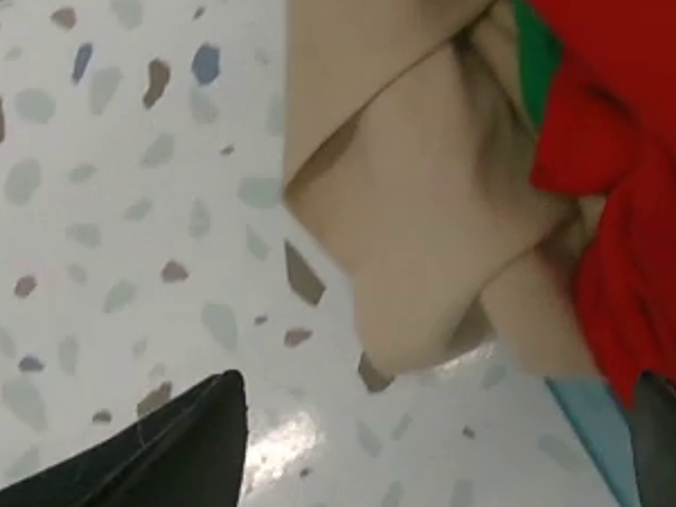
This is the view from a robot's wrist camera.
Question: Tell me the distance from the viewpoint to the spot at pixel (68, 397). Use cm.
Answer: ~36.9 centimeters

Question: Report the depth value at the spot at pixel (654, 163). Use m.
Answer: ~0.198 meters

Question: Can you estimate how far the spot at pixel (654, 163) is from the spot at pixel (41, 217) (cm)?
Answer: ~26.1 centimeters

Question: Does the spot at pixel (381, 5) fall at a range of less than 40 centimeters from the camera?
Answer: yep

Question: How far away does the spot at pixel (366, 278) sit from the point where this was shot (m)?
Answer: ~0.277 meters

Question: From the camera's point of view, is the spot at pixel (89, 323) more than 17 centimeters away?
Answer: yep

